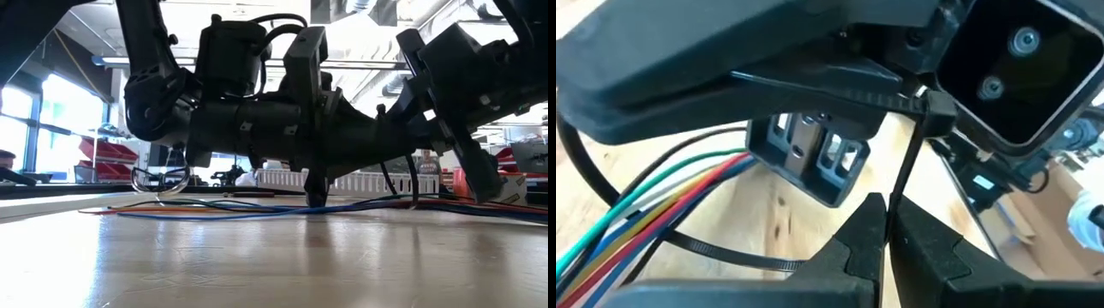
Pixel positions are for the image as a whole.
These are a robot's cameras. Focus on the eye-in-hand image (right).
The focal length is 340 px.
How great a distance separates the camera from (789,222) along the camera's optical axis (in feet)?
0.59

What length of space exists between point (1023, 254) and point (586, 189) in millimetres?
2964

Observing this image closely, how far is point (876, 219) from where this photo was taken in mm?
82

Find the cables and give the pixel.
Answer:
(660, 203)

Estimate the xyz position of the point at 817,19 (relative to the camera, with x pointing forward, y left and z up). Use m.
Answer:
(0.072, 0.003, 0.028)

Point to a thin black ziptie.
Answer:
(917, 130)

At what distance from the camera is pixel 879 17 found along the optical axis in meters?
0.08

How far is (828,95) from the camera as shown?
0.299 feet

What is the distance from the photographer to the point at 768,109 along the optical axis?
79mm

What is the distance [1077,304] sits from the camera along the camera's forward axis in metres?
0.03

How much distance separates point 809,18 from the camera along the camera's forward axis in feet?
0.23

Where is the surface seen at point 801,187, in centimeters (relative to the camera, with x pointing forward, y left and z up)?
(16.2, 1.3, -1.6)

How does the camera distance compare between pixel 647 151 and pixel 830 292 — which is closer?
pixel 830 292

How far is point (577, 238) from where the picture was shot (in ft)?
0.37

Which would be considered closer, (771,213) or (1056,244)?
(771,213)

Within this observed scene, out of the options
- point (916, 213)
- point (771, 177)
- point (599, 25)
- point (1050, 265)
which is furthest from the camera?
point (1050, 265)

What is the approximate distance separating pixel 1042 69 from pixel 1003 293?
0.286 ft

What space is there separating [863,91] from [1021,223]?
3030mm
